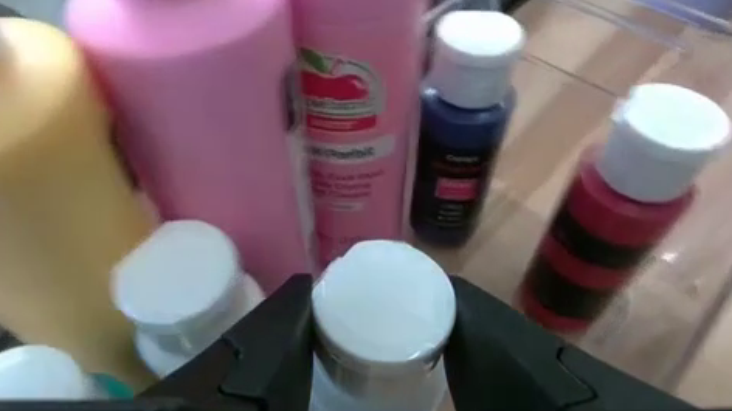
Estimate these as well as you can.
Depth reading at the tiny white-capped bottle located at x=377, y=324?
Answer: 88 millimetres, roughly.
Depth reading at the spot at pixel x=586, y=208?
Answer: 157 millimetres, roughly.
Depth reading at the spot at pixel x=220, y=73?
Answer: 105 millimetres, roughly.
Depth reading at the spot at pixel x=298, y=258?
Answer: 174 millimetres, roughly.
